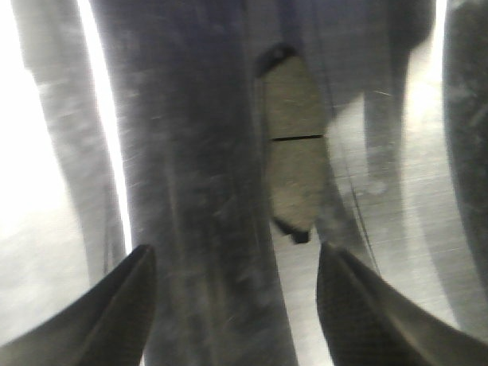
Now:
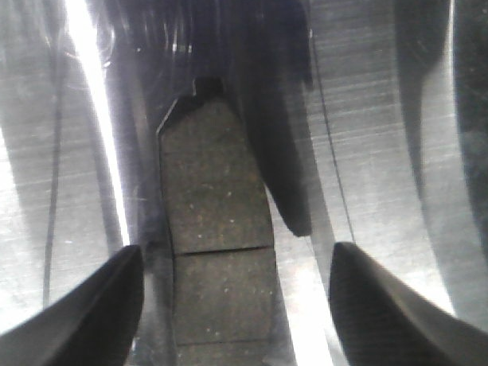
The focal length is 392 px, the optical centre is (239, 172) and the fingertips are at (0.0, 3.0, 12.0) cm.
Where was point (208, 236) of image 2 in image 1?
[289, 128]
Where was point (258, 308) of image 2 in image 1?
[317, 170]
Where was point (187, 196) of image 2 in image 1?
[277, 105]
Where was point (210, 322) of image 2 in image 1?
[289, 177]
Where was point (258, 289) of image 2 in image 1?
[317, 159]
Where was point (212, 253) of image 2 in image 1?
[291, 138]
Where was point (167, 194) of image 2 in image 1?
[266, 104]
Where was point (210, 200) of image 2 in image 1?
[290, 107]
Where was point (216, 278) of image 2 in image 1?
[293, 153]
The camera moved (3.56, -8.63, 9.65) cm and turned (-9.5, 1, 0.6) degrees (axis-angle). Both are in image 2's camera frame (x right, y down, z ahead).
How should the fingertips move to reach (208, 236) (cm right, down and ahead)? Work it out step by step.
Match in image 1: (289, 128)
Lens distortion: small
Without the rotation = (289, 128) rotated by (9.5, -1, -0.6) degrees = (283, 60)
Parallax in y = 60 − 236 = -176 px
Pixels from centre = 60 − 172 = -112 px
Depth = (focal length × move down − pixels from centre × move ahead) ÷ parallax = (392 × (-8.63) − (-112) × 9.65) ÷ (-176) = (-3382.96 − (-1080.8)) ÷ (-176) = -2302.16 ÷ (-176) = 13.1 cm
Right of the camera = (x − centre x) × depth ÷ focal length = (208 − 239) × 13.1 ÷ 392 = -1.0 cm
Down from the camera = (y − centre y) × depth ÷ focal length = (236 − 172) × 13.1 ÷ 392 = 2.1 cm
From the fingertips = (right, down, depth) − fingertips = (-1.0, 2.1, 13.1) − (0.0, 3.0, 12.0) = (-1.0, -0.9, 1.1) cm
If I closed now, would that point be between the fingertips? maybe
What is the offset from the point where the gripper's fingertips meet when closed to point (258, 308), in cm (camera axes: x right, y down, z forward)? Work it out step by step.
Match in image 1: (317, 170)
Lens distortion: small
Without the rotation = (317, 170) rotated by (9.5, -1, -0.6) degrees = (311, 104)
Parallax in y = 104 − 308 = -204 px
Pixels from centre = 104 − 172 = -68 px
Depth = (focal length × move down − pixels from centre × move ahead) ÷ parallax = (392 × (-8.63) − (-68) × 9.65) ÷ (-204) = (-3382.96 − (-656.2)) ÷ (-204) = -2726.76 ÷ (-204) = 13.4 cm
Right of the camera = (x − centre x) × depth ÷ focal length = (258 − 239) × 13.4 ÷ 392 = 0.6 cm
Down from the camera = (y − centre y) × depth ÷ focal length = (308 − 172) × 13.4 ÷ 392 = 4.6 cm
From the fingertips = (right, down, depth) − fingertips = (0.6, 4.6, 13.4) − (0.0, 3.0, 12.0) = (0.6, 1.6, 1.4) cm
If I closed now, would that point be between the fingertips? no
